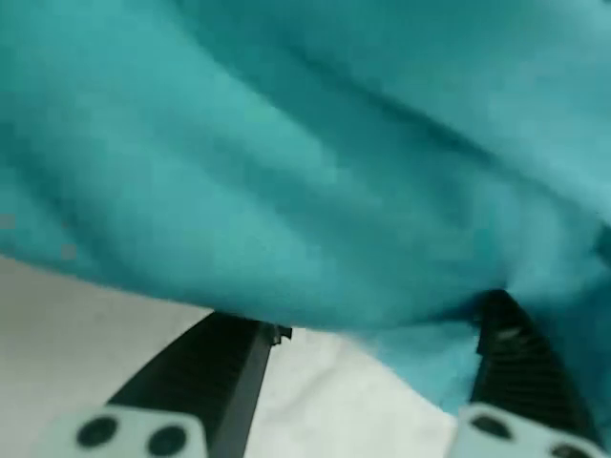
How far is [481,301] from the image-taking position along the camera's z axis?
0.394ft

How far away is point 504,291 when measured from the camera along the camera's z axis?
0.120 m

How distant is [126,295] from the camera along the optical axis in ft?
0.402

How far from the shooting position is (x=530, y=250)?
116mm

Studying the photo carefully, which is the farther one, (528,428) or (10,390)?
(10,390)

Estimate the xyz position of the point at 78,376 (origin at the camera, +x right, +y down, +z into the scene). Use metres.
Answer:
(-0.070, 0.044, 0.129)

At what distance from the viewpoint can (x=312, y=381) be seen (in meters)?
0.132

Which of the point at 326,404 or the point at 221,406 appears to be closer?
the point at 221,406

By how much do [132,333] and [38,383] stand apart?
33 millimetres

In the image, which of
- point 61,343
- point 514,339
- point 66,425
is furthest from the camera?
point 61,343

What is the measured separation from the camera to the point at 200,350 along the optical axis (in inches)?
3.83

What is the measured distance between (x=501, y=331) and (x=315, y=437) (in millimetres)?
70

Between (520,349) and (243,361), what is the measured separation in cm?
6.3

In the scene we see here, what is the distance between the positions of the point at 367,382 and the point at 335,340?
18mm

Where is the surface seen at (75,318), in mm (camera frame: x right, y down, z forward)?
(-68, 25, 124)

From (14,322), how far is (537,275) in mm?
148

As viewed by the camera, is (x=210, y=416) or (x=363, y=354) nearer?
(x=210, y=416)

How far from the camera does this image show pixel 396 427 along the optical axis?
137 millimetres

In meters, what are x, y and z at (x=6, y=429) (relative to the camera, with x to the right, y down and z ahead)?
(-0.098, 0.063, 0.134)

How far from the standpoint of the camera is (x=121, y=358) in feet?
0.420

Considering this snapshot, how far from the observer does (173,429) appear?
0.073 meters

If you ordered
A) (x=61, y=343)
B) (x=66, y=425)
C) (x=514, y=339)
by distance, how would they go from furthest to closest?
(x=61, y=343) → (x=514, y=339) → (x=66, y=425)

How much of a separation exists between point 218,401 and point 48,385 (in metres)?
0.078
